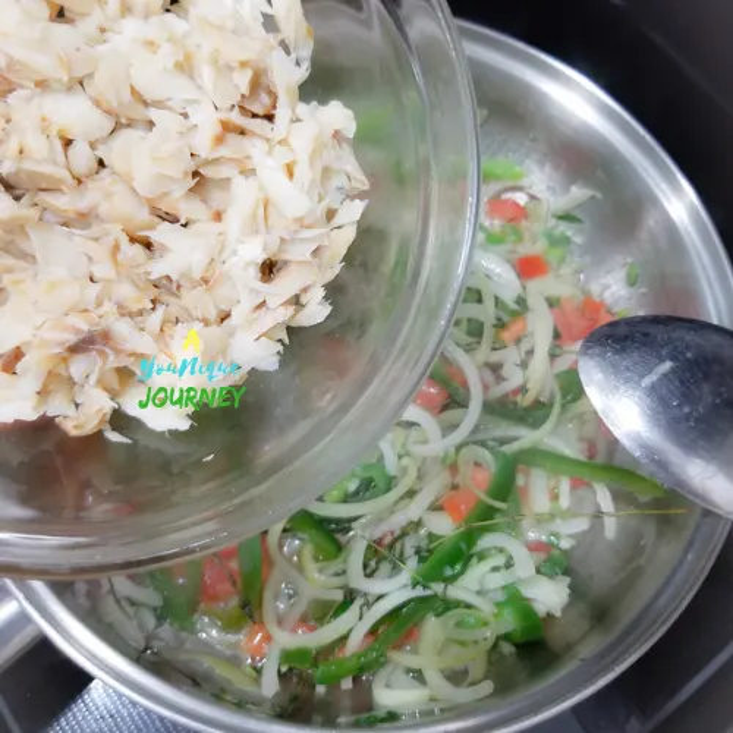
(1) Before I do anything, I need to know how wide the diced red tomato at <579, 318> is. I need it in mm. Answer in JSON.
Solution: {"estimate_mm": 16}
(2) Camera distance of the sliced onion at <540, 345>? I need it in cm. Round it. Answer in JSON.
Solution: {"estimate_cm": 49}
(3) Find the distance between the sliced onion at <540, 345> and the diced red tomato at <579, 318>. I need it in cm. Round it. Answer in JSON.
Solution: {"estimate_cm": 2}
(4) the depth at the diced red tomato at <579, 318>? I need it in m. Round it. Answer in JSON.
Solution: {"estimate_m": 0.51}
